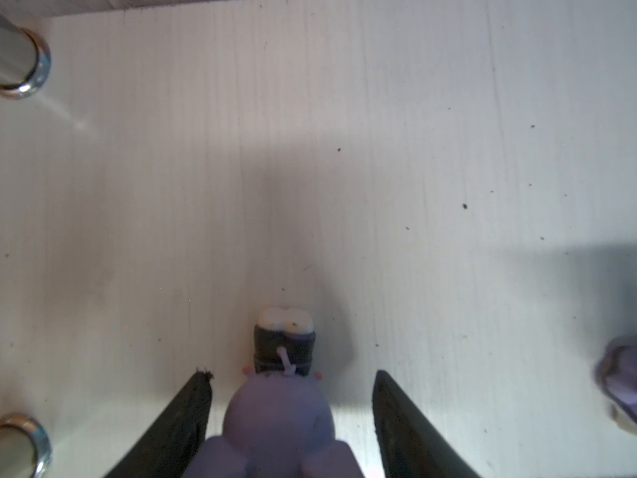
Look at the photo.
### What's the depth of the point at (x=297, y=390) in this frame (cm)? A rough figure will do.
8cm

### Next, the distance between the point at (x=195, y=369) and the point at (x=217, y=459). (Unit: cm) A rough figure will do.
5cm

### Can you tell how far the point at (x=195, y=369) is from the camera (cm)? A rough figure will do.
11cm

### Along the viewing direction, how far away is the point at (x=0, y=266) (cm)? A rough figure will do.
10cm

### Measure how far the point at (x=297, y=390) and the point at (x=0, y=266) are from each other. (Unit: cm) A rough figure will do.
14cm

### Depth estimate for the point at (x=217, y=459), please. (Unit: cm) A rough figure will do.
7cm

### What's the depth of the point at (x=349, y=213) in this frame (cm)? A rough figure will do.
11cm

### Find the distance between the point at (x=21, y=250) and the point at (x=349, y=213). (Unit: cm) A rough figure will do.
14cm

